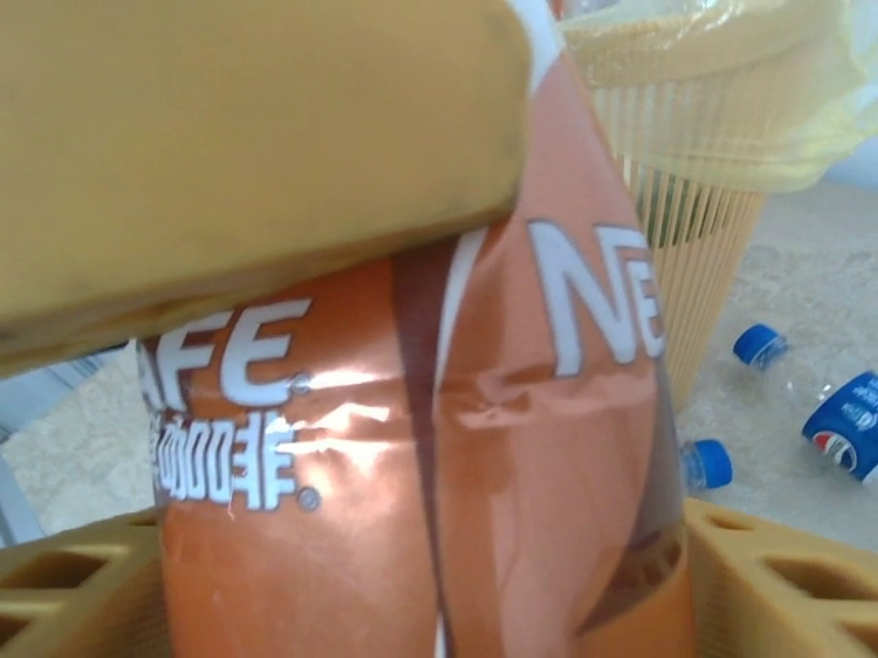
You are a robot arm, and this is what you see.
Is the blue-labelled bottle at column 833, row 425 to your left, gripper-wise? Answer: No
From the tips of the fingers, how far forward along the approach axis is the blue-labelled bottle at column 833, row 425? Answer: 19.8 centimetres
